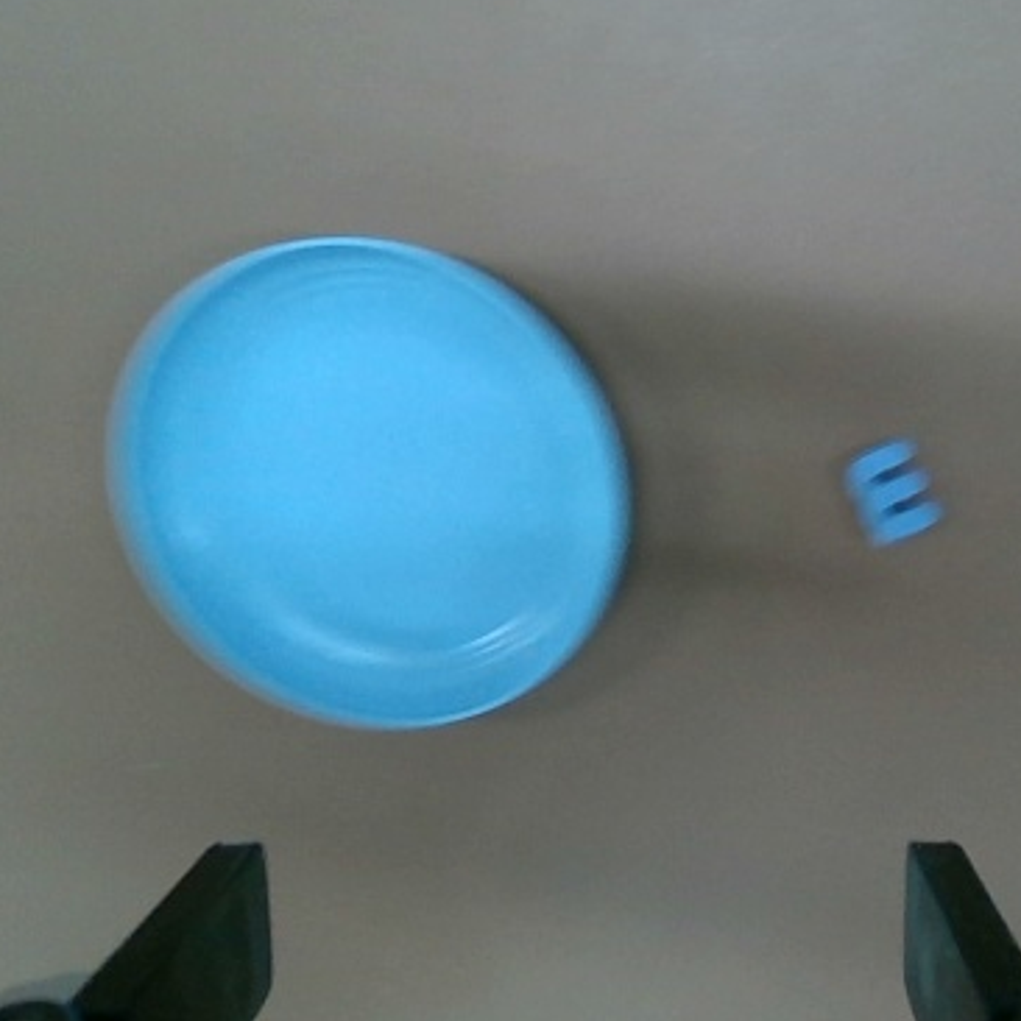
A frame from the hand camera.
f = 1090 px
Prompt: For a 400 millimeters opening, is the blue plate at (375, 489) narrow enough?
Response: yep

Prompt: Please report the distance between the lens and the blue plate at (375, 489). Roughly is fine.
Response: 43 centimeters

